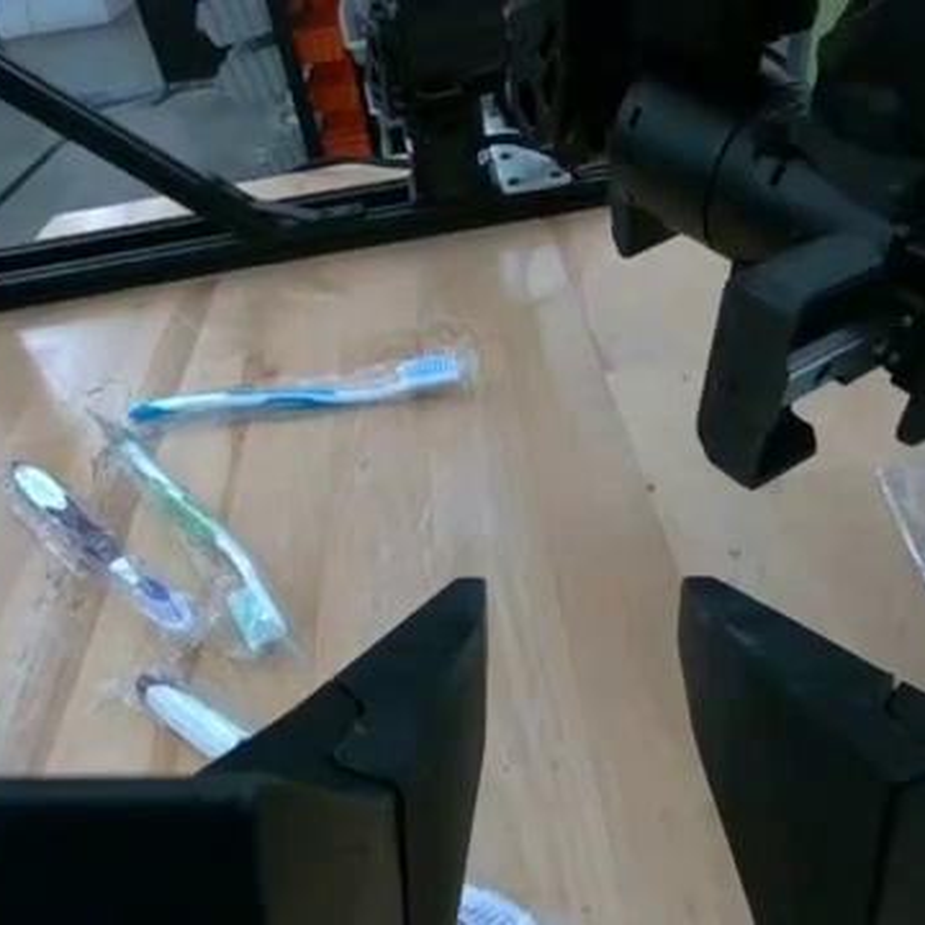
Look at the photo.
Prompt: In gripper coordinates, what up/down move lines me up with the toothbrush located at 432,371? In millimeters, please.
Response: 50 down

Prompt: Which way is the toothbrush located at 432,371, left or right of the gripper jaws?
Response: left

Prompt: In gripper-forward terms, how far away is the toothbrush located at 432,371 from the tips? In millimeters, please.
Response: 324

